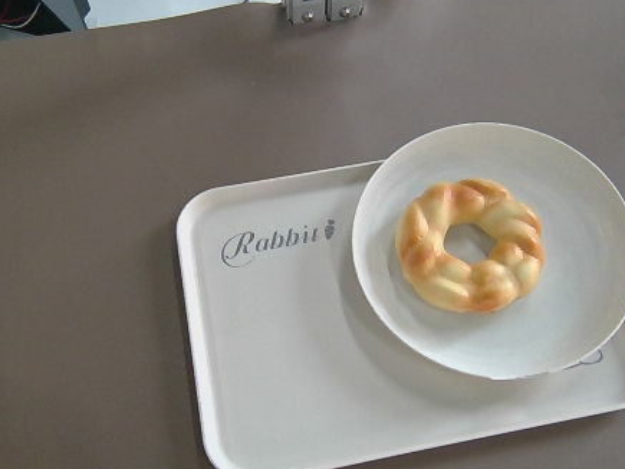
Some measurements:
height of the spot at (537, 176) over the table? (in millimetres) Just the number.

15

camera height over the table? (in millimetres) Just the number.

438

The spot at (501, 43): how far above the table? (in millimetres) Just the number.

0

